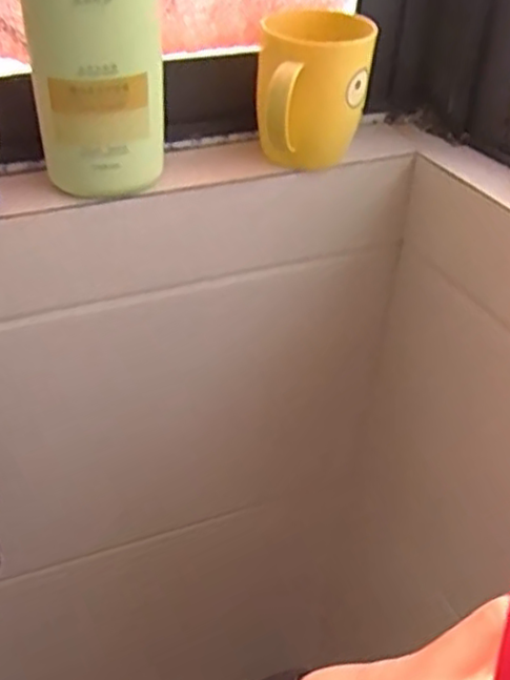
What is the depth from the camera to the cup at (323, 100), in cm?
51.8
